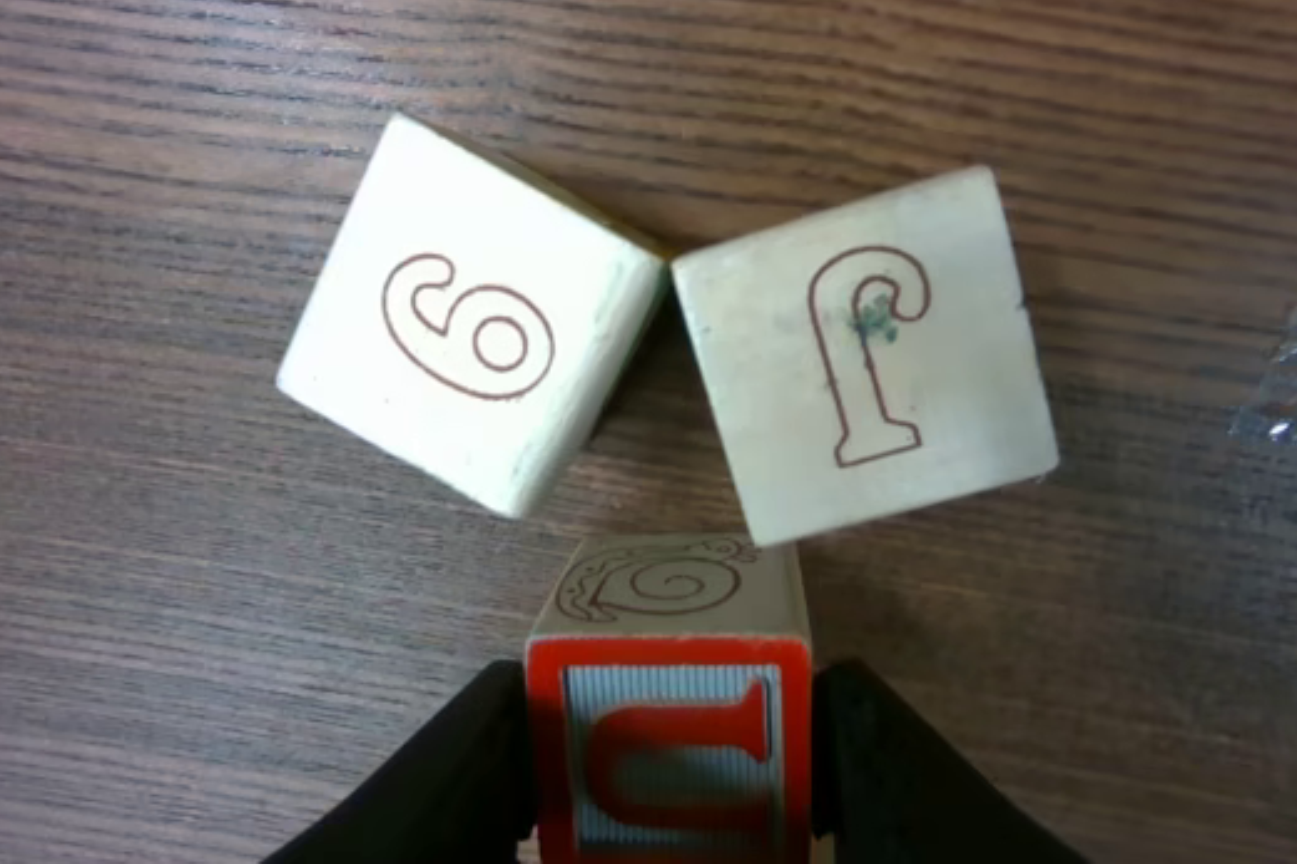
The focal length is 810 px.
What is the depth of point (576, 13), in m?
0.100
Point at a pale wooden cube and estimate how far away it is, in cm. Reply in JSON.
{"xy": [668, 643], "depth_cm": 7.9}
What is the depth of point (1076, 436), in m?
0.105
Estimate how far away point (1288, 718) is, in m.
0.110
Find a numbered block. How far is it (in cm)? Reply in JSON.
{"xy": [486, 292], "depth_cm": 7.7}
